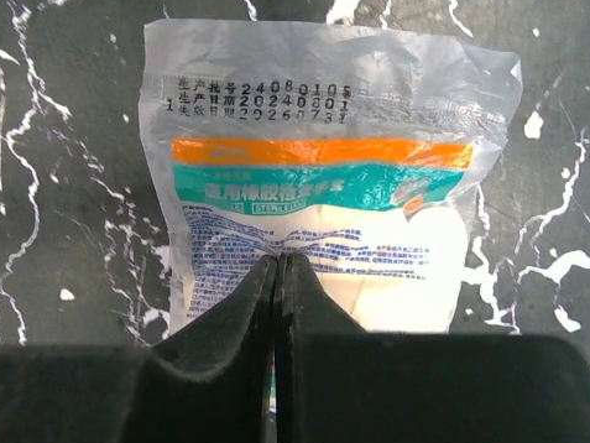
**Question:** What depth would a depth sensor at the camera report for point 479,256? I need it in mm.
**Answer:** 154

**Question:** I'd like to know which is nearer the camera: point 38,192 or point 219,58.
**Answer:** point 219,58

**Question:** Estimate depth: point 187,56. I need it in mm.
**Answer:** 129

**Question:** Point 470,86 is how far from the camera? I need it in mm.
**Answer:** 131

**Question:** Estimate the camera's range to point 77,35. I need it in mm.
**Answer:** 133

